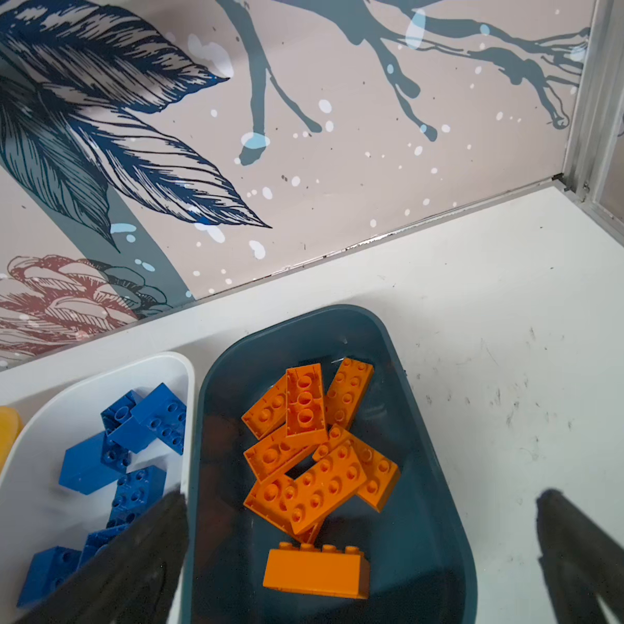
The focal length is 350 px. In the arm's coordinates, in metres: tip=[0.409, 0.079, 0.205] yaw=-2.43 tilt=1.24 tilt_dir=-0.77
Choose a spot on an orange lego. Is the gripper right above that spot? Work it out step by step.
Orange lego: pixel (303, 570)
Spot straight below the gripper: (428, 597)
Error right in the image ≈ -0.075 m
Error up in the image ≈ 0.012 m
Image right, in the arm's axes = (cos(yaw), sin(yaw)) = (cos(-2.43), sin(-2.43)) = (-0.757, -0.653)
Image up, in the arm's axes = (-sin(yaw), cos(yaw)) = (0.653, -0.757)
Move = error right × image right + error up × image up = -0.075 × (-0.757, -0.653) + 0.012 × (0.653, -0.757) = (0.065, 0.040) m
New position = tip + move = (0.409, 0.079) + (0.065, 0.040) = (0.474, 0.119) m
Distance to move = √(0.065² + 0.040²) = 0.076 m
Lined up (within 0.02 m)? 0.076 ≥ 0.02, so no
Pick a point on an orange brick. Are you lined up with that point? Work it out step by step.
Orange brick: pixel (352, 378)
Spot straight below the gripper: (428, 597)
Error right in the image ≈ -0.049 m
Error up in the image ≈ 0.153 m
Image right, in the arm's axes = (cos(yaw), sin(yaw)) = (cos(-2.43), sin(-2.43)) = (-0.757, -0.653)
Image up, in the arm's axes = (-sin(yaw), cos(yaw)) = (0.653, -0.757)
Move = error right × image right + error up × image up = -0.049 × (-0.757, -0.653) + 0.153 × (0.653, -0.757) = (0.137, -0.084) m
New position = tip + move = (0.409, 0.079) + (0.137, -0.084) = (0.546, -0.005) m
Distance to move = √(0.137² + (-0.084)²) = 0.161 m
Lined up (within 0.02 m)? 0.161 ≥ 0.02, so no
